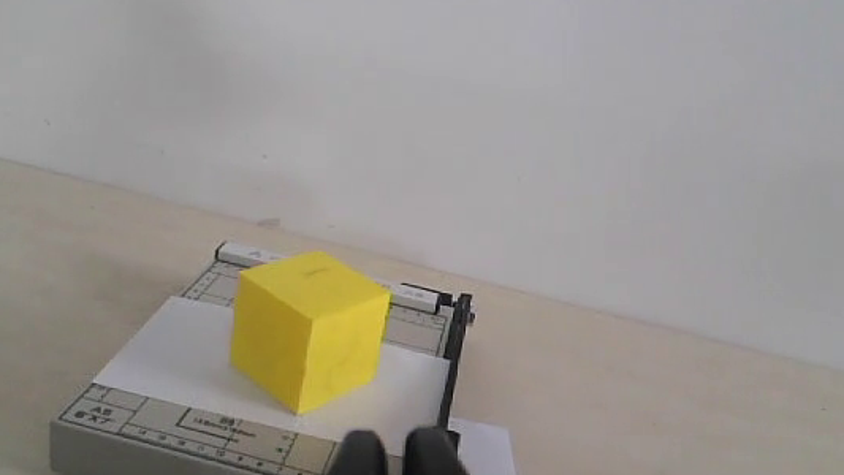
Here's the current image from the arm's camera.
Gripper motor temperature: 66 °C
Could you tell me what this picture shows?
A yellow cube sits on a sheet of white paper on top of a paper trimmer, on a pale wooden surface in front of a plain white wall.
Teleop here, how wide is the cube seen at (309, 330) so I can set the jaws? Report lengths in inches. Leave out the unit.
3.3
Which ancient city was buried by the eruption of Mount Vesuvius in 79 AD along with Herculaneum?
Pompeii was buried by that eruption along with Herculaneum.
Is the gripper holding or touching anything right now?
It doesn't appear to be holding anything.
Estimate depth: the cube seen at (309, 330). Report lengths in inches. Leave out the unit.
15.6
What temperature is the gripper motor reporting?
66 °C
